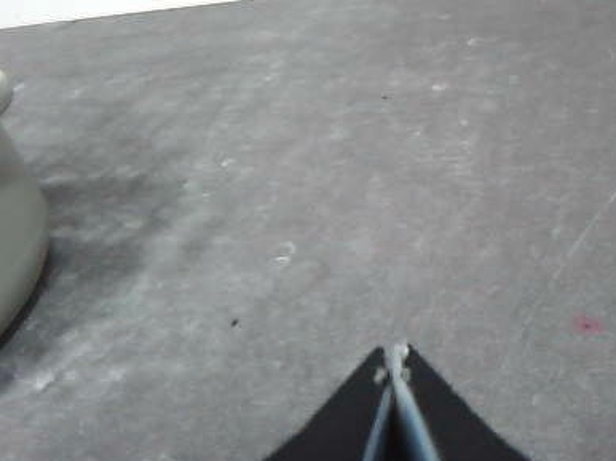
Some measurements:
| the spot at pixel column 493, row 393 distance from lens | 0.268 metres |
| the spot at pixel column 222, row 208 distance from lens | 0.434 metres |
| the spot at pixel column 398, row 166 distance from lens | 0.425 metres |
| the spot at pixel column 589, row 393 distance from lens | 0.256 metres |
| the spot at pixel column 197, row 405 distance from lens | 0.304 metres |
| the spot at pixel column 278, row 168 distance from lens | 0.461 metres |
